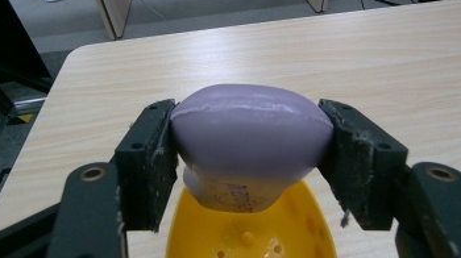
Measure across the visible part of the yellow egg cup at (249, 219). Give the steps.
Actual size ≈ 7.5 cm
Edges: (173, 219), (323, 219)
Size in the image = 323 - 173 = 150 px
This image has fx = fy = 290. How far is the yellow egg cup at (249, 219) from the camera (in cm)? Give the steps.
Depth = focal length * actual size / size in the image = 290 * 7.5 / 150 = 14.5 cm
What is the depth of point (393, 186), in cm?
6.9
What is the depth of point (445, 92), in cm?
27.6
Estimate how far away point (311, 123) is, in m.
0.081
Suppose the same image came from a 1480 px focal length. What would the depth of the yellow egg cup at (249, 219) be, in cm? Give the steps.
Depth = focal length * actual size / size in the image = 1480 * 7.5 / 150 = 74.0 cm
